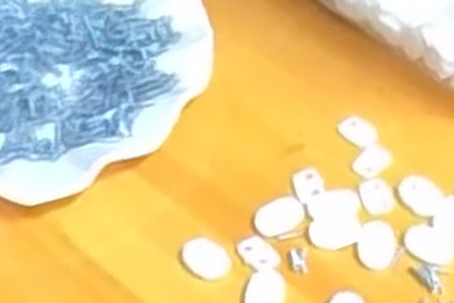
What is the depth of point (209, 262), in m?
0.446
